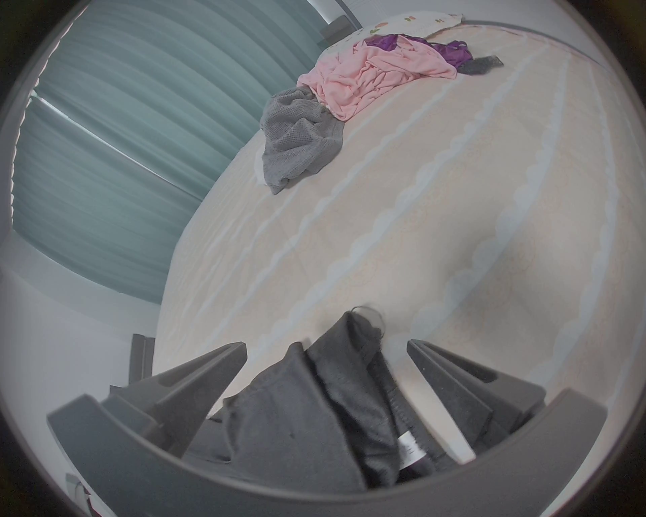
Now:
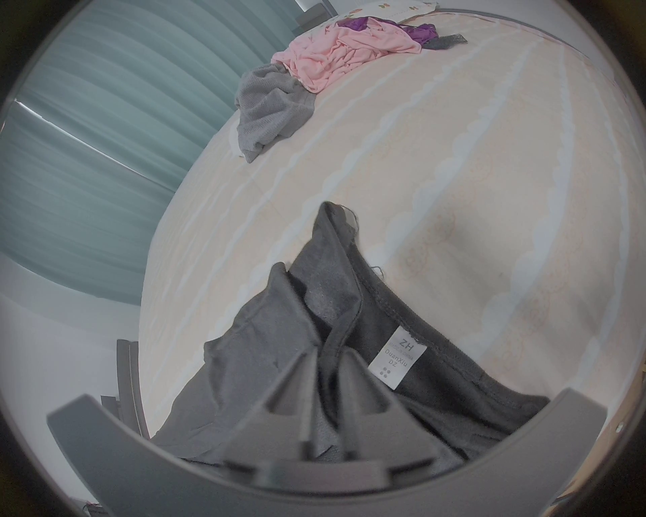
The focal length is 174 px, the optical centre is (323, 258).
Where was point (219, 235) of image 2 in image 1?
[242, 271]
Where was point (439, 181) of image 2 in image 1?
[475, 270]
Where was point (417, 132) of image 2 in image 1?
[458, 197]
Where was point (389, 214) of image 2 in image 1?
[418, 302]
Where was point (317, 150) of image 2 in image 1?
[346, 200]
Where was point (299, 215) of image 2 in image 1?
[325, 278]
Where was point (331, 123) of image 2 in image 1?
[361, 167]
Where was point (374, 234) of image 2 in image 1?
[400, 321]
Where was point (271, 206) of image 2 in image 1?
[295, 257]
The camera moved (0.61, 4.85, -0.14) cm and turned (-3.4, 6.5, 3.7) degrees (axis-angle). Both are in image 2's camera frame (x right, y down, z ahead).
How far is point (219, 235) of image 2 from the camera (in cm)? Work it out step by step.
Same point in image 1: (242, 271)
Lens distortion: too large to triangulate
Depth ≈ 23.6 cm
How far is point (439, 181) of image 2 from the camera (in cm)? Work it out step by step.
Same point in image 1: (475, 270)
Lens distortion: too large to triangulate
Depth ≈ 10.0 cm
